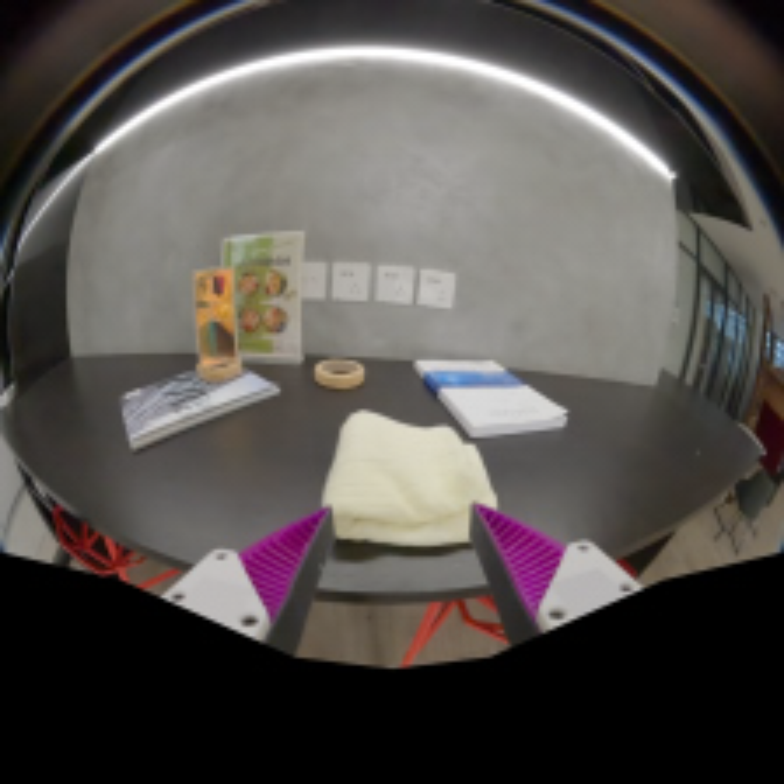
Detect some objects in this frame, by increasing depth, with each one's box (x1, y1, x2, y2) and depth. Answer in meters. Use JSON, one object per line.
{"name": "cream folded towel", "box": [322, 410, 497, 546], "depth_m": 0.292}
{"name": "gray magazine", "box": [122, 371, 280, 448], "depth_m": 0.425}
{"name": "white blue book", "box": [424, 360, 567, 438], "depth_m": 0.536}
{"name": "tape roll", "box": [196, 360, 242, 382], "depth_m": 0.569}
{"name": "red metal chair", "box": [402, 595, 508, 668], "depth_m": 0.594}
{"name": "tape roll", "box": [315, 360, 364, 388], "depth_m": 0.642}
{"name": "white wall socket", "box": [332, 262, 371, 301], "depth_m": 0.692}
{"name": "white wall socket", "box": [301, 262, 329, 301], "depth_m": 0.692}
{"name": "white wall socket", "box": [374, 266, 416, 304], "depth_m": 0.702}
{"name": "white wall socket", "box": [416, 270, 455, 308], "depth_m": 0.710}

